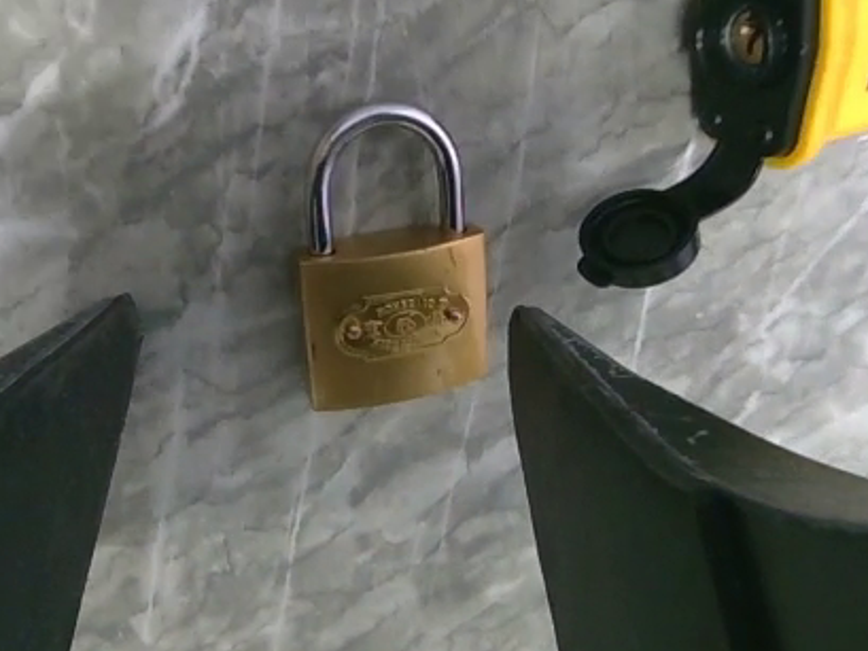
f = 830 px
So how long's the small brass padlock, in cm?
5.7
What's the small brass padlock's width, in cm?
3.6
